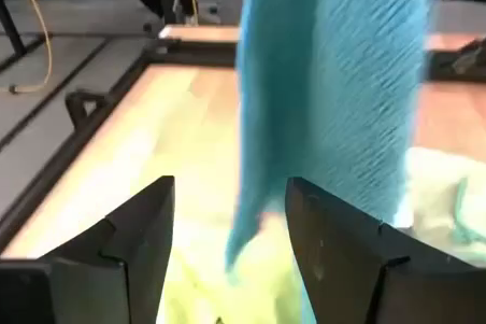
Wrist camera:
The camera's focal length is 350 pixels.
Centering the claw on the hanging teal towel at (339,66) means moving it 3.2 cm right and 3.8 cm up.
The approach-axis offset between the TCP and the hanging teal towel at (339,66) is 1.1 cm.
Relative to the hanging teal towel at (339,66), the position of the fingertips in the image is lower.
